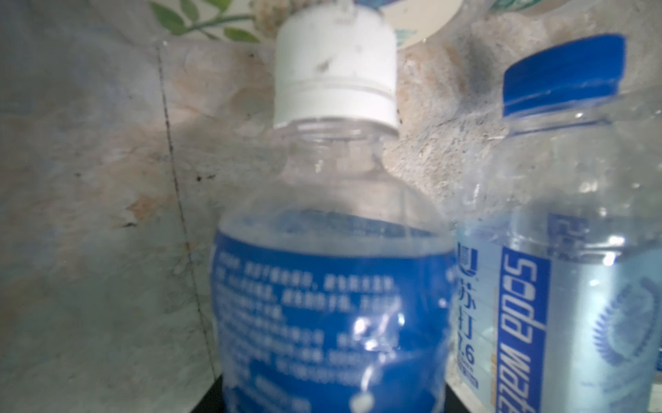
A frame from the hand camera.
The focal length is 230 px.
How far do you reckon the surface at (180, 397) is from the surface at (117, 166) in centimetres? Approx. 8.6 centimeters.
what is distance of the surface at (581, 309) to the camera
(Unit: centimetres) Approx. 7.3 centimeters.
How far does the surface at (496, 257) sit from the surface at (118, 382) in centimetres? Approx. 15.1 centimeters.
What's the straight distance from the surface at (233, 192) over to the surface at (120, 244) in centimetres? Approx. 4.0 centimeters.
Let me know the depth of the surface at (180, 397). (Unit: centimetres) Approx. 9.3 centimeters.
the camera and the surface at (233, 192) more than 5.1 centimeters apart? Reply YES or NO. YES.
Give me the range from the camera to the surface at (120, 244). (Unit: centimetres) Approx. 8.0 centimeters.
Tell me the distance from the viewpoint to the surface at (118, 382). (Unit: centimetres) Approx. 8.6 centimeters.
